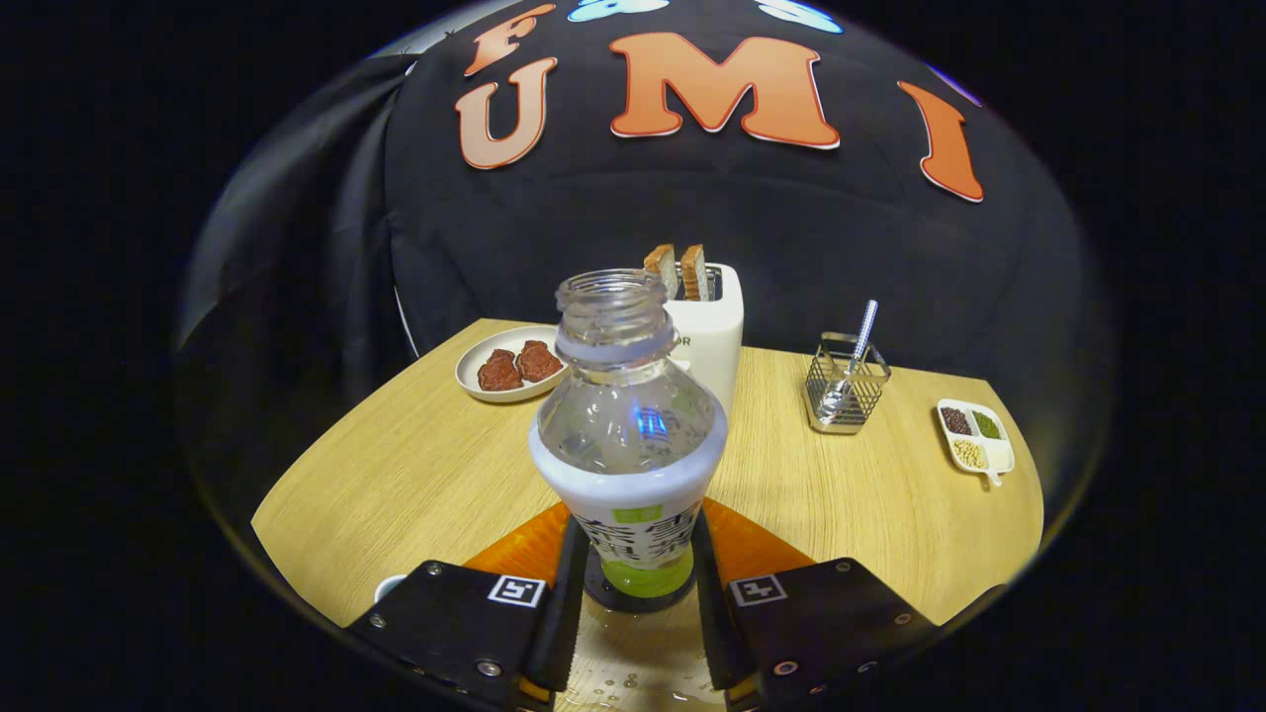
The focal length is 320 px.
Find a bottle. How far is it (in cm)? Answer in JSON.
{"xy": [626, 431], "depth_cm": 7.9}
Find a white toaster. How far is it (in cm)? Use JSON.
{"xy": [705, 319], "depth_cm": 24.9}
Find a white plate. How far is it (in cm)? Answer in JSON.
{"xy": [507, 339], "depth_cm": 49.6}
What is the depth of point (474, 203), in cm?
52.3
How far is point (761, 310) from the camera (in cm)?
46.9
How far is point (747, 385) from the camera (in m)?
0.406
